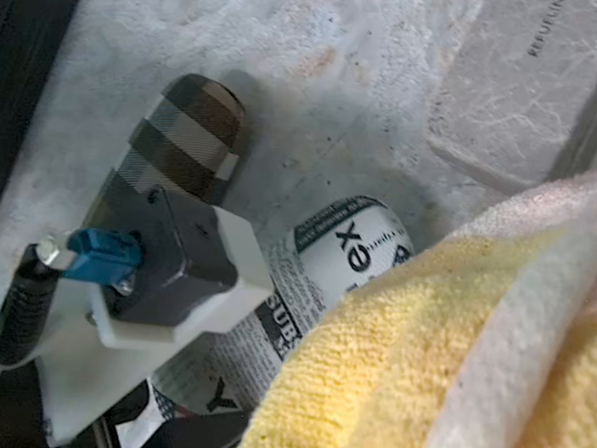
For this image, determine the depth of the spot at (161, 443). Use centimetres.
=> 24.5 cm
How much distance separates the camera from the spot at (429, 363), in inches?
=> 3.4 in
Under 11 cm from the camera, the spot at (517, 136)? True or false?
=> false
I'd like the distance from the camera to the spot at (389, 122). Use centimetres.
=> 31.2 cm
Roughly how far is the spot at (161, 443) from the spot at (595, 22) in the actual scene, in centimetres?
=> 24.1 cm
